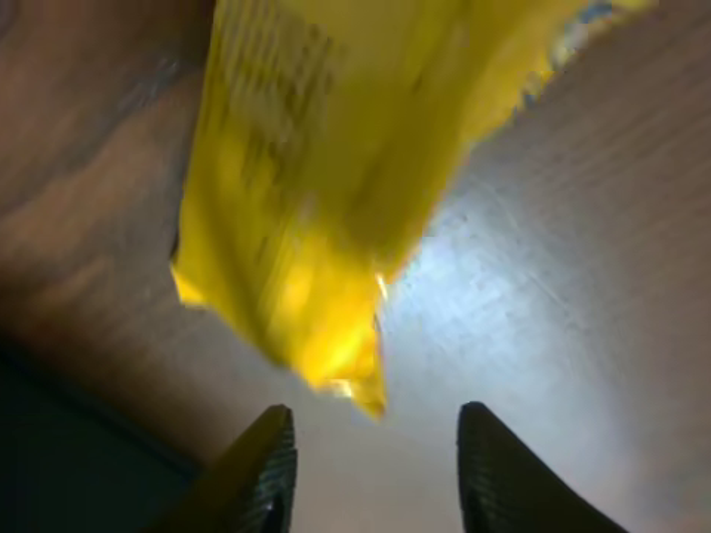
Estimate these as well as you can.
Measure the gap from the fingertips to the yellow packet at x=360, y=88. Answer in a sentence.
Measured at the fingertips, my distance to the yellow packet at x=360, y=88 is 2.6 inches.
